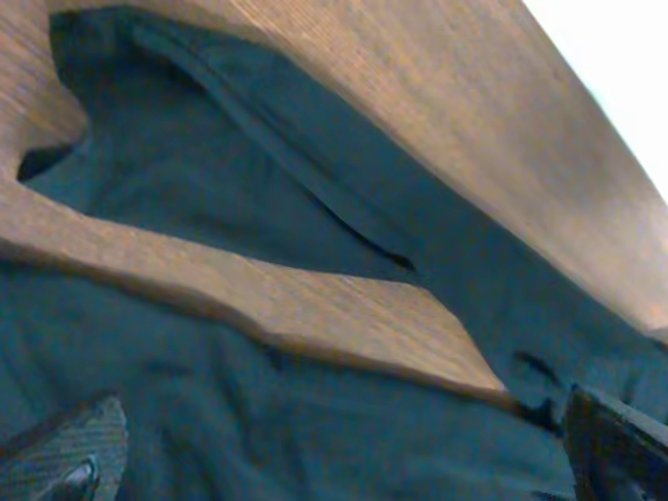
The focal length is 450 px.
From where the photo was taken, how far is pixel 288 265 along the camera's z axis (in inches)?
9.92

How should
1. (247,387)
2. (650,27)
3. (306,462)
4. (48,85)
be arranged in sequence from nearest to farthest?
(48,85) → (247,387) → (306,462) → (650,27)

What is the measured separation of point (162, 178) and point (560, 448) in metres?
0.370

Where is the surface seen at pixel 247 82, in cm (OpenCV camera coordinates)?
(-4.3, -8.3, 22.4)

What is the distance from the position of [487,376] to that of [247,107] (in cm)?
25.1

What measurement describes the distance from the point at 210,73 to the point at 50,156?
0.261ft

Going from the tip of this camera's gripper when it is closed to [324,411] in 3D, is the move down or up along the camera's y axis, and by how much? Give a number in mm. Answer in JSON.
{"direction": "down", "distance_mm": 63}

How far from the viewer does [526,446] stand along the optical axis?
1.155 ft

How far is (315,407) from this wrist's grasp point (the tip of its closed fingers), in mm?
183

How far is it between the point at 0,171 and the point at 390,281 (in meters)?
0.204

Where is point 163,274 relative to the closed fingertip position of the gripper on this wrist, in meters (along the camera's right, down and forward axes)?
(-0.085, -0.022, 0.129)

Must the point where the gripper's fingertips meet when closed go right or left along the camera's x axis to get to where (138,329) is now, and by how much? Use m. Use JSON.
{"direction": "left", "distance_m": 0.097}

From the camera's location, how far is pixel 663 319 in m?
0.430

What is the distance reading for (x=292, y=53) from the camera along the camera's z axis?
240 mm

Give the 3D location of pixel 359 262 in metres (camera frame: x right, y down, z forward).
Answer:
(0.015, 0.007, 0.269)

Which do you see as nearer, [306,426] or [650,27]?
[306,426]

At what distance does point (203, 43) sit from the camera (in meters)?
0.215

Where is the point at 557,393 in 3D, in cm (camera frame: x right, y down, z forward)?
(18.2, 11.6, 36.0)

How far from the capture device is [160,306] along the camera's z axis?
0.225 metres

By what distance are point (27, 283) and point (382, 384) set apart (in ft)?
0.658

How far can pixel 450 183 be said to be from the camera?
29.6cm

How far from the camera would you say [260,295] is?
24.7 centimetres

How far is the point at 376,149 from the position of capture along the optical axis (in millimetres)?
263

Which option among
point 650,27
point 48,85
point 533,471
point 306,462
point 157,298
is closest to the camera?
point 48,85

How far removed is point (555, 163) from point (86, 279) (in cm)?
32.1

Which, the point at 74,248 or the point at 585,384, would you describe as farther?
the point at 585,384

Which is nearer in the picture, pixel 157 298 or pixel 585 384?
pixel 157 298
